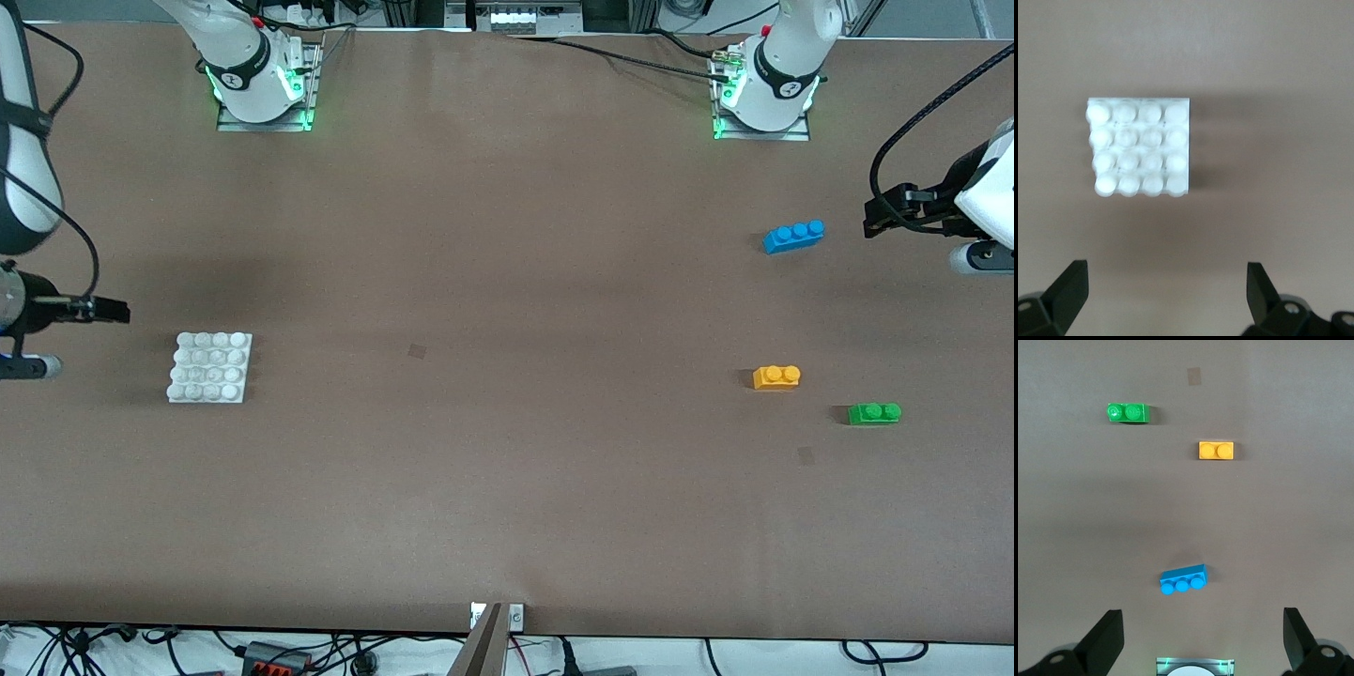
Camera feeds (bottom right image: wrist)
To be level with the blue three-stud brick at pixel (1182,580), the gripper must still advance 393 mm.
The sideways correction needed to align the end effector with the blue three-stud brick at pixel (1182,580) is 72 mm left.
